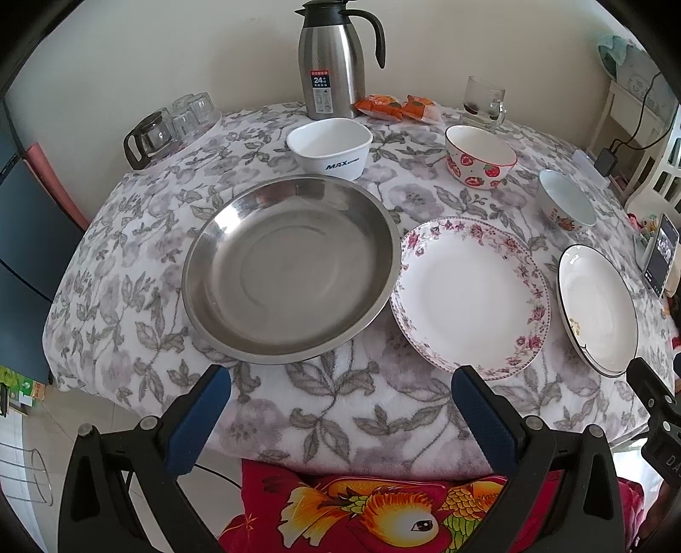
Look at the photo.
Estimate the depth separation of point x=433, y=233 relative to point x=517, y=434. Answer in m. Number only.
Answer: 0.217
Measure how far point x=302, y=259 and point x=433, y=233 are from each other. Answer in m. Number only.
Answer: 0.150
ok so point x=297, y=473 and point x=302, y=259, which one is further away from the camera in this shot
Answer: point x=302, y=259
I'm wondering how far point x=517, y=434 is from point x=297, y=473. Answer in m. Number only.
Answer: 0.192
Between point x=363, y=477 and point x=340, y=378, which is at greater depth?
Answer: point x=340, y=378
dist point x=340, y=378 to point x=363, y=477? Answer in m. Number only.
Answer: 0.092
